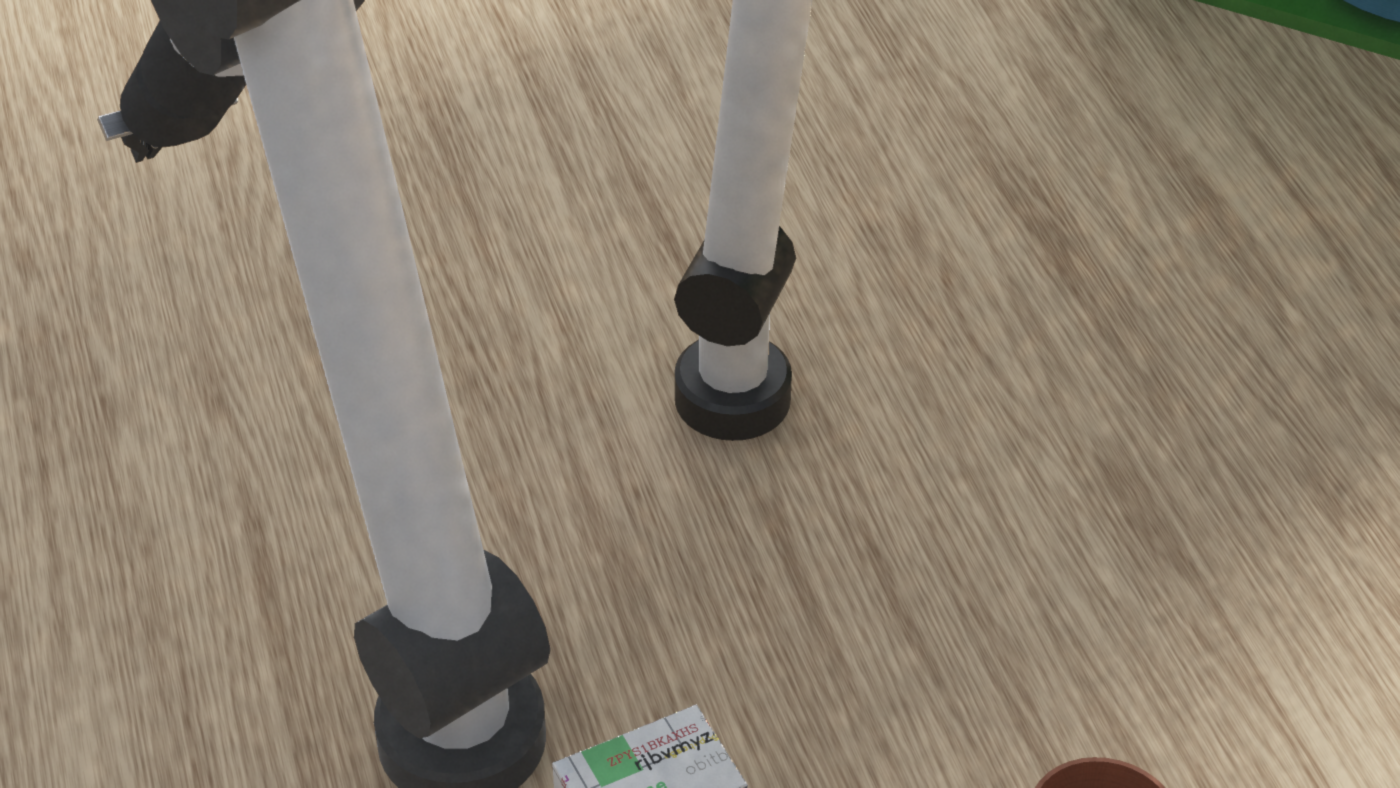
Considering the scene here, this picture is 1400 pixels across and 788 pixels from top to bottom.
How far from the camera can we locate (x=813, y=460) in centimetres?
169.6

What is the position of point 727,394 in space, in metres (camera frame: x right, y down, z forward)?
(0.020, 0.000, 1.693)

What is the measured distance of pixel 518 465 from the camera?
66.55 inches

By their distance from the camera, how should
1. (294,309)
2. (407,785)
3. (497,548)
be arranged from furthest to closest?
1. (294,309)
2. (497,548)
3. (407,785)

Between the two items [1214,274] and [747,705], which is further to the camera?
[1214,274]

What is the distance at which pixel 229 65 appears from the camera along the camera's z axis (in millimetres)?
1242

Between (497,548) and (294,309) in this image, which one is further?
(294,309)

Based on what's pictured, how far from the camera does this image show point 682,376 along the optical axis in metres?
1.706

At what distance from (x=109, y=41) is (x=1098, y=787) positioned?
3.640 feet

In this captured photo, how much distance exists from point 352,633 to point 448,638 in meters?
0.195

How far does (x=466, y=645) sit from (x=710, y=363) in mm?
355

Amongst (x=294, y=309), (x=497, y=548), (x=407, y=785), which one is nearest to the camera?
(x=407, y=785)

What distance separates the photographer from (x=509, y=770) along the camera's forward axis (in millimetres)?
1470

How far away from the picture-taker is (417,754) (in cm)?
146.9

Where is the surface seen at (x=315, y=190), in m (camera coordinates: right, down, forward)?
(-0.199, -0.105, 1.226)

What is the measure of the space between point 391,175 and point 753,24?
0.305 metres

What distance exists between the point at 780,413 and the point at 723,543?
4.74 inches

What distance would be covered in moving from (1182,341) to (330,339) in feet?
2.473

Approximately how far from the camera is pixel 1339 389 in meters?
1.751

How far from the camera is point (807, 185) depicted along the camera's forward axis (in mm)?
1911

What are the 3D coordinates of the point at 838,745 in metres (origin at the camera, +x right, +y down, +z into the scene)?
(0.089, 0.225, 1.519)

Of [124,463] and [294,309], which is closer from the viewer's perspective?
[124,463]

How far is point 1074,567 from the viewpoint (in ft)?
5.338
